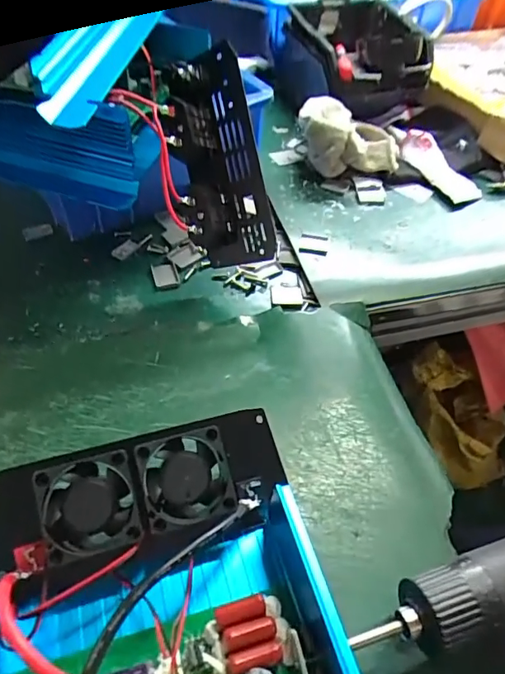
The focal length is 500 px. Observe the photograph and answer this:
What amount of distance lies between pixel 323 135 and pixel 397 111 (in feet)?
0.421

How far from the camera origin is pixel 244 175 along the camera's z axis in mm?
329

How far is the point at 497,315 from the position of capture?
421 millimetres

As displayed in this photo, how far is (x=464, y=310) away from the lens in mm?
401

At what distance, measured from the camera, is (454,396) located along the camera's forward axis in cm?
102.5

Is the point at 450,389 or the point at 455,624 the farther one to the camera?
the point at 450,389

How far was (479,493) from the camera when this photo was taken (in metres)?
1.085

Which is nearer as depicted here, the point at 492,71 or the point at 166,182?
the point at 166,182

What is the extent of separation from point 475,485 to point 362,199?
0.843 metres

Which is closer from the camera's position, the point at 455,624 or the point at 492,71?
the point at 455,624

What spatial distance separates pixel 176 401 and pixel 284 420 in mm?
67

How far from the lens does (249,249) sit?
34.6cm

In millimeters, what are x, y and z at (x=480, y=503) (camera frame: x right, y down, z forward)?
(500, 365, 1088)

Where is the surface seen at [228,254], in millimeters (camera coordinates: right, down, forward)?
(-17, -57, 346)

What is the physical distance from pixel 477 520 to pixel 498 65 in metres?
0.911

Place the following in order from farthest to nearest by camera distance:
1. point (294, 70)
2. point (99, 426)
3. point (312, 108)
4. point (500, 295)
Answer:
1. point (294, 70)
2. point (312, 108)
3. point (500, 295)
4. point (99, 426)

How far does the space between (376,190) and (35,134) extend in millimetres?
282

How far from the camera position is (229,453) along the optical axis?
0.819 ft

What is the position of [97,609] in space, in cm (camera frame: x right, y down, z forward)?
(-6.9, 12.1, 22.1)

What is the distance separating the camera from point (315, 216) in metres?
0.416

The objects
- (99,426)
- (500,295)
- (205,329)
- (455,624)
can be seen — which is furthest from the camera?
(500,295)

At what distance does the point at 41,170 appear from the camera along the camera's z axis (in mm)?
313

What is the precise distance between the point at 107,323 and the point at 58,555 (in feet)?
0.549
